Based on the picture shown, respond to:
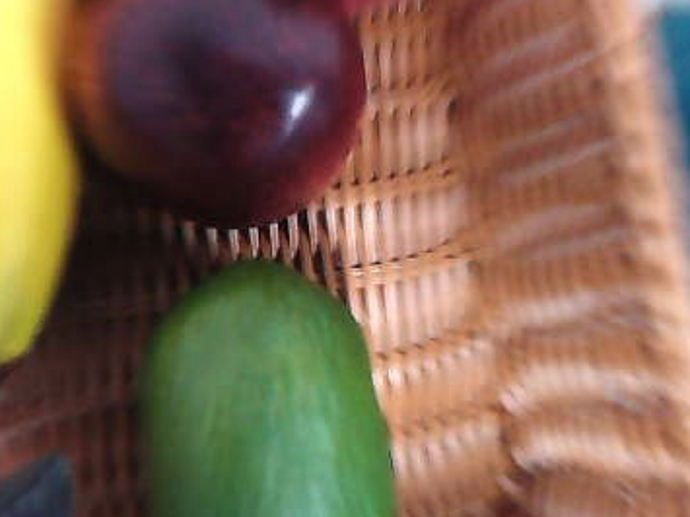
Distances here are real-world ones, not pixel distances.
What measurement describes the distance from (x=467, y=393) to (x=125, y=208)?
106 millimetres

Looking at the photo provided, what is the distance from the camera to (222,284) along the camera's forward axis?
19.3 centimetres

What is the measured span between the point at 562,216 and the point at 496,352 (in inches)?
1.92

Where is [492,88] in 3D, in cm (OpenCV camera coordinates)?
(4.0, -4.6, 23.6)

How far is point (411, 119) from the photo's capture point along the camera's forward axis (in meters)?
0.248

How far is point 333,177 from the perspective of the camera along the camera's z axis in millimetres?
206

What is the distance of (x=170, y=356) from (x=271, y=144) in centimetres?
4.9

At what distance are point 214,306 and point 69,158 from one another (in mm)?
47

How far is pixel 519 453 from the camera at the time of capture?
0.245m

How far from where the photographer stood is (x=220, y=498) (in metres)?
0.173

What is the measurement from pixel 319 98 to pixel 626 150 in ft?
0.232

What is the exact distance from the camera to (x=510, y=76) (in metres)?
0.229

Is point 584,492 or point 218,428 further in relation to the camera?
point 584,492

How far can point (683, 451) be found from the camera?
0.632ft

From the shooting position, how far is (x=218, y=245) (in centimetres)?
23.9

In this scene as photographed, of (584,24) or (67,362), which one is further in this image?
(67,362)

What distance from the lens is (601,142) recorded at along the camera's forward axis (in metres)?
0.204

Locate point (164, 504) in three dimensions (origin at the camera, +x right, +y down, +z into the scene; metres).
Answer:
(-0.036, 0.050, 0.182)

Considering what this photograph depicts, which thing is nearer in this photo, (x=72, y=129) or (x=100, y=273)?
(x=72, y=129)

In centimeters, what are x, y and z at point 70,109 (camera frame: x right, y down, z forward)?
(-5.9, -3.2, 19.7)

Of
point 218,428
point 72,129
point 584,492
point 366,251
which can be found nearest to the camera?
point 218,428

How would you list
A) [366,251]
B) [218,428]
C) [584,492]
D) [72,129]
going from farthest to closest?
[366,251] → [584,492] → [72,129] → [218,428]

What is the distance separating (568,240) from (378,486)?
0.080 metres
